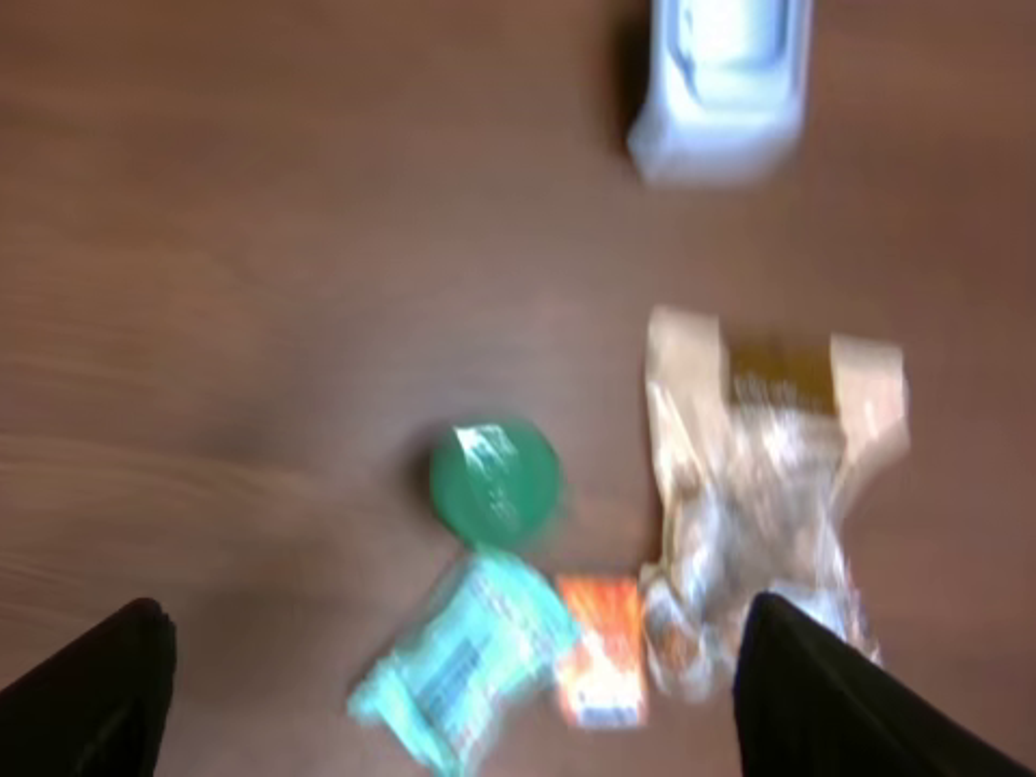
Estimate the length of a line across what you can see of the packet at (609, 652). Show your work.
Physical span ≈ 4.2 cm
Edges: (570, 652), (642, 652)
Apparent span = 642 − 570 = 72 px
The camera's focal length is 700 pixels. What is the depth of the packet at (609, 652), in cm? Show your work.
Depth = focal length × physical span / apparent span = 700 × 4.2 / 72 = 40.8 cm
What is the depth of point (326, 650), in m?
0.407
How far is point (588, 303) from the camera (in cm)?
44.9
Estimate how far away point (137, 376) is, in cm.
41.2
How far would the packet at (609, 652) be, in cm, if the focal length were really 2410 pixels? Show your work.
Depth = focal length × physical span / apparent span = 2410 × 4.2 / 72 = 140.6 cm
